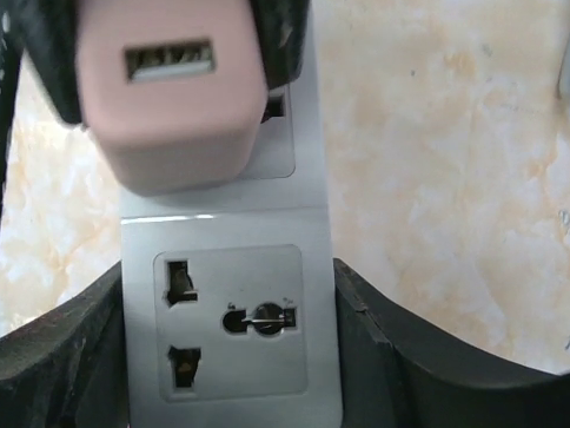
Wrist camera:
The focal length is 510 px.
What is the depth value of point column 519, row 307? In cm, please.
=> 24.4 centimetres
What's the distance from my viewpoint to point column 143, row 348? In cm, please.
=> 11.3 centimetres
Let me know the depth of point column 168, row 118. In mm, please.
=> 67 millimetres
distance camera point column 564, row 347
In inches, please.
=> 9.7 inches
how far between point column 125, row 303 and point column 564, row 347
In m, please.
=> 0.216 metres
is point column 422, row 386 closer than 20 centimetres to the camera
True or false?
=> True
